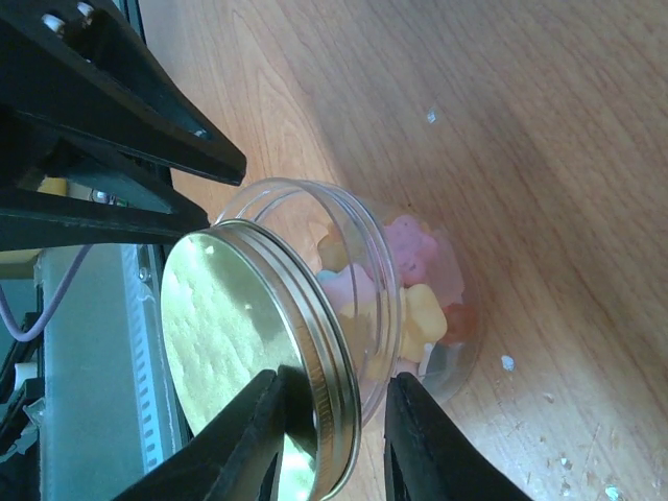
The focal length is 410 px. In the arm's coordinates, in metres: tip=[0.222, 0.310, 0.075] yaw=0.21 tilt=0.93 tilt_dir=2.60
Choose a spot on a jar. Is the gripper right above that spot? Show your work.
Jar: pixel (349, 291)
Going straight down, the gripper lands at: (339, 394)
Error right in the picture ≈ 0.000 m
Error up in the picture ≈ 0.024 m
Picture right, in the arm's axes = (cos(yaw), sin(yaw)) = (cos(0.21), sin(0.21)) = (0.978, 0.208)
Picture up, in the arm's axes = (-sin(yaw), cos(yaw)) = (-0.208, 0.978)
Move = error right * picture right + error up * picture up = 0.000 * (0.978, 0.208) + 0.024 * (-0.208, 0.978) = (-0.005, 0.023) m
New position = tip + move = (0.222, 0.310) + (-0.005, 0.023) = (0.217, 0.333) m
Length of the move = sqrt((-0.005)^2 + 0.023^2) = 0.024 m
Lined up (within 0.02 m)? 0.024 >= 0.02, so no
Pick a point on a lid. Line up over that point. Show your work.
Lid: pixel (246, 310)
Going straight down, the gripper lands at: (339, 394)
Error right in the picture ≈ -0.015 m
Error up in the picture ≈ 0.020 m
Picture right, in the arm's axes = (cos(yaw), sin(yaw)) = (cos(0.21), sin(0.21)) = (0.978, 0.208)
Picture up, in the arm's axes = (-sin(yaw), cos(yaw)) = (-0.208, 0.978)
Move = error right * picture right + error up * picture up = -0.015 * (0.978, 0.208) + 0.020 * (-0.208, 0.978) = (-0.019, 0.016) m
New position = tip + move = (0.222, 0.310) + (-0.019, 0.016) = (0.203, 0.326) m
Length of the move = sqrt((-0.019)^2 + 0.016^2) = 0.025 m
Lined up already (within 0.02 m)? 0.025 >= 0.02, so no
